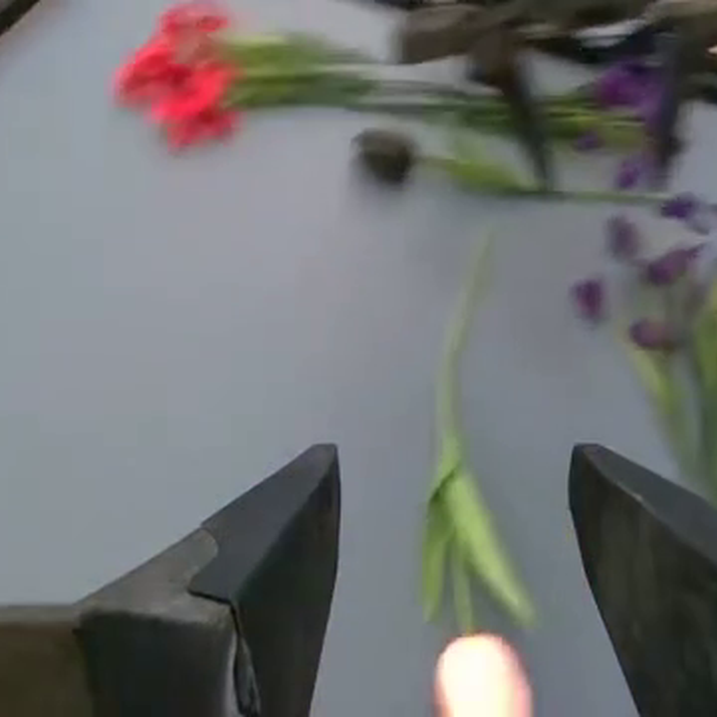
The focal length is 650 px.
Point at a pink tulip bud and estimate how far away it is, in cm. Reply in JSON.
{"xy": [480, 676], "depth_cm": 28.8}
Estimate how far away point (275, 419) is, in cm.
35.7
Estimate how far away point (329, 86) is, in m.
0.522
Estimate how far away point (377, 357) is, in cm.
39.4
